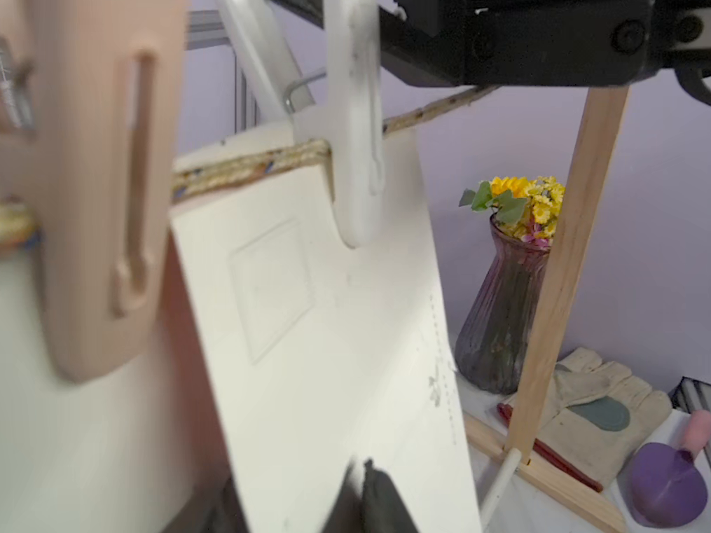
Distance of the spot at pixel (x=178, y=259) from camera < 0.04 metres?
no

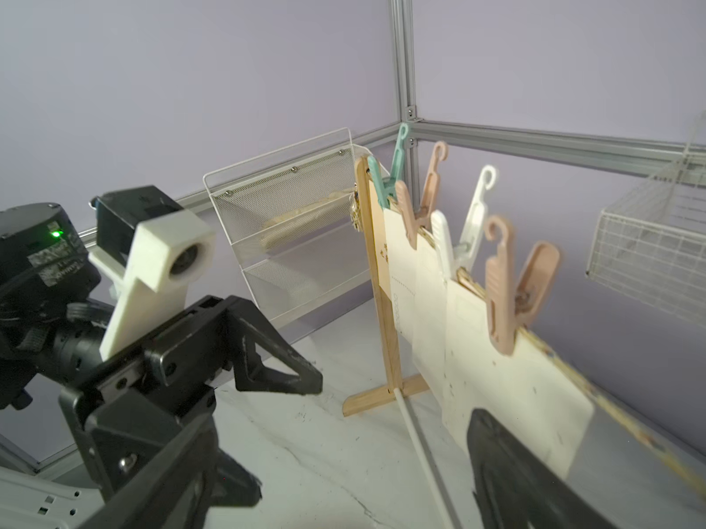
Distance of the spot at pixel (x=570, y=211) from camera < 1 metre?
yes

